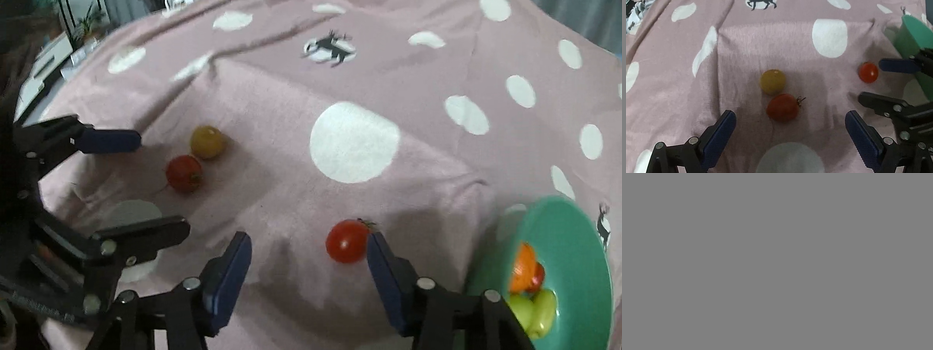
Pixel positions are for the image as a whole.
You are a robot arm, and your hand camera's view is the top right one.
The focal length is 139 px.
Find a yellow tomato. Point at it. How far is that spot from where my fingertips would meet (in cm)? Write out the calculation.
Where the fingertips would meet: at (790, 107), depth ≈ 13.1 cm
Yellow tomato: at (772, 81), depth ≈ 14.2 cm
Ahead = object depth - fingertip depth = 14.2 - 13.1 = 1.1 cm
Right of the fingertips ≈ -1.8 cm
Down from the fingertips ≈ -2.5 cm
Distance = √(ahead² + right² + down²) = √(1.1² + (-1.8)² + (-2.5)²) = 3.3 cm
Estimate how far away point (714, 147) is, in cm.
6.8
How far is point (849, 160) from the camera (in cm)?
11.5
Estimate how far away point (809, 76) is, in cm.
17.3
